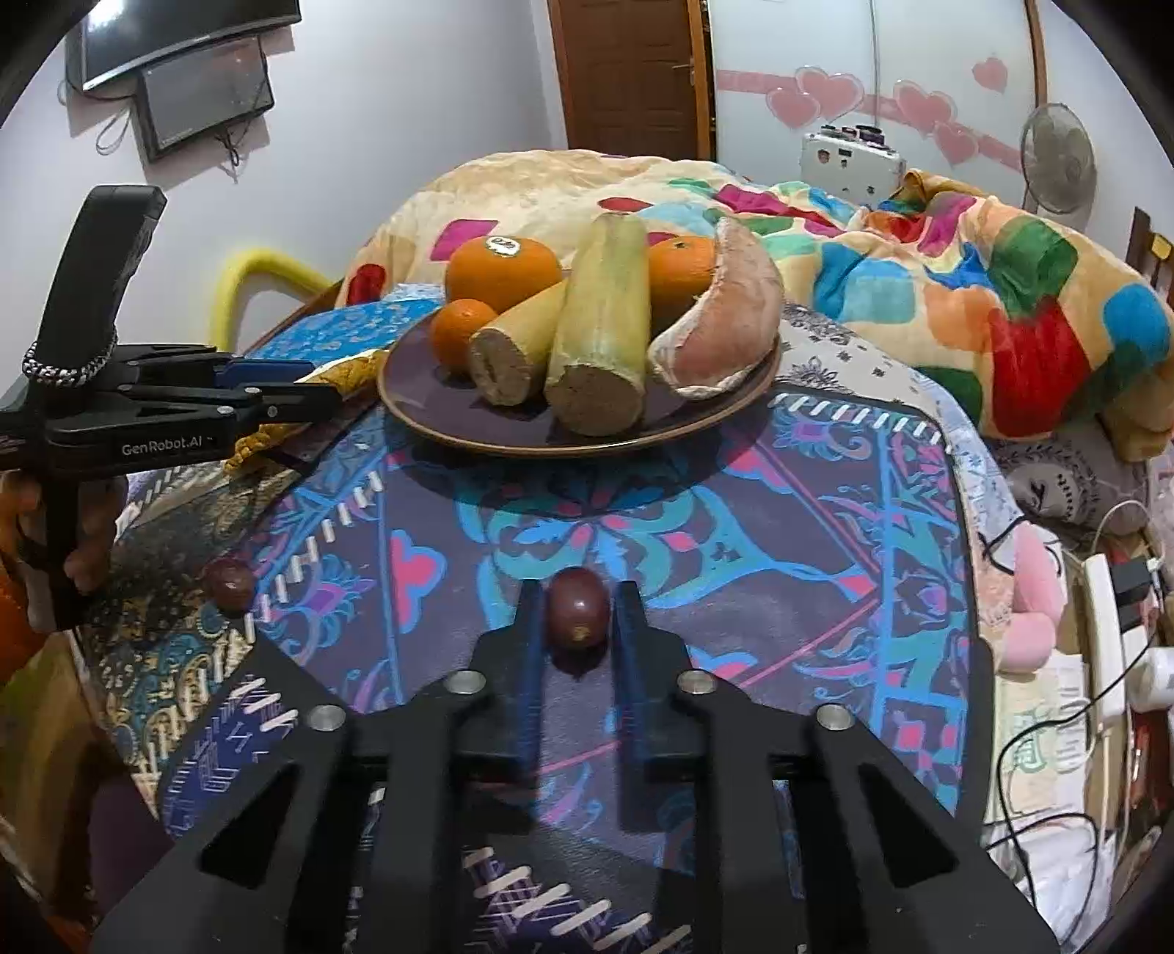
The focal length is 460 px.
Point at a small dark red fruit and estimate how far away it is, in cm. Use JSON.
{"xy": [577, 594], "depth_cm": 11.3}
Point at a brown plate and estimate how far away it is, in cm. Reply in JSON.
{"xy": [442, 405], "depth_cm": 19.3}
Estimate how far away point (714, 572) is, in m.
0.13
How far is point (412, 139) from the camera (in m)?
1.31
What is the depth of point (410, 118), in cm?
125.6
